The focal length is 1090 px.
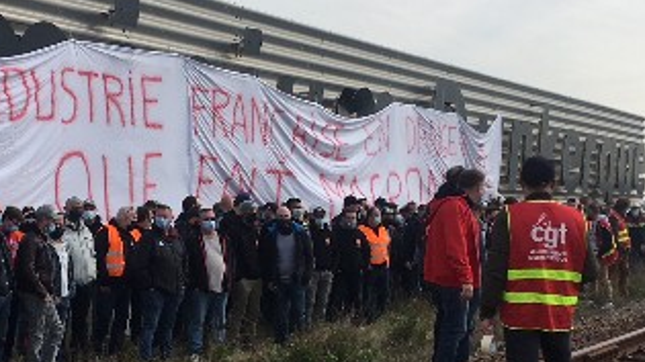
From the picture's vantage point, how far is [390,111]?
17102mm

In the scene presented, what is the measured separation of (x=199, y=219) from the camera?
11.3m

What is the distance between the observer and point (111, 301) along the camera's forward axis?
1071cm

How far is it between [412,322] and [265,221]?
7.42ft

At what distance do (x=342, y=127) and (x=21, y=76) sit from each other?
626cm

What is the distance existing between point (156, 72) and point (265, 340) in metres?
3.26

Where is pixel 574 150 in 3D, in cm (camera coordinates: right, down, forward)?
(617, -74, 2786)

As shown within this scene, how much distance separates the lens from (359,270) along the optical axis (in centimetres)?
1354

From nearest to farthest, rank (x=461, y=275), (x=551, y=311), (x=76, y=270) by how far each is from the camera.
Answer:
(x=551, y=311)
(x=461, y=275)
(x=76, y=270)

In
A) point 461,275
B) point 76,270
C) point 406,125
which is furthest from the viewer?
point 406,125

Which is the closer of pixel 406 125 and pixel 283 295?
pixel 283 295

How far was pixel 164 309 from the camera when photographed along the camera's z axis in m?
10.9

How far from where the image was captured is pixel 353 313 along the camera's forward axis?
13.7m

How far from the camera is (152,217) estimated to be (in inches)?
419

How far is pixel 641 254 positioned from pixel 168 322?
49.6ft

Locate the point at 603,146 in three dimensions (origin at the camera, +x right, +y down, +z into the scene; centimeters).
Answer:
(741, -90, 3010)

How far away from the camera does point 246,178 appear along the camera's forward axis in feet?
44.8

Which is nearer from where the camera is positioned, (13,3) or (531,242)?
(531,242)

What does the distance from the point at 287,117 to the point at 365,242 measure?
2.24m

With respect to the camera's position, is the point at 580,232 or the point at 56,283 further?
the point at 56,283

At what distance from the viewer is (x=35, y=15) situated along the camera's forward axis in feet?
42.3

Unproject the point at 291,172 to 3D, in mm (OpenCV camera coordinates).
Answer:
(-413, -108, 14608)

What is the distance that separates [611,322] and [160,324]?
247 inches
